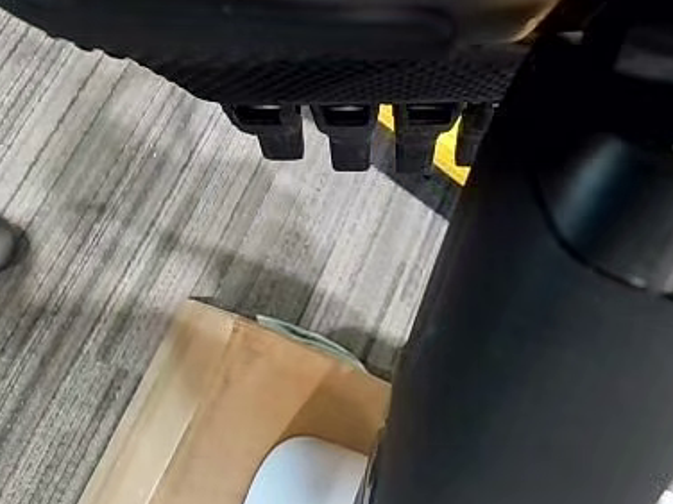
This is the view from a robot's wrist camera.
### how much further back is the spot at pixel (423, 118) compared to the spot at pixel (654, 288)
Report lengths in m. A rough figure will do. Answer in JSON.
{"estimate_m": 0.07}

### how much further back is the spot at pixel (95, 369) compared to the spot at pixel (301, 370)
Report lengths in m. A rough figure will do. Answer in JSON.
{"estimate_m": 0.09}

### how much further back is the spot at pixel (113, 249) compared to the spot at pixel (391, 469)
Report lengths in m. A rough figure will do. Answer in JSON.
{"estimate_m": 0.47}

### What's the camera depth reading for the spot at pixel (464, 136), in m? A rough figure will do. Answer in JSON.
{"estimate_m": 0.15}

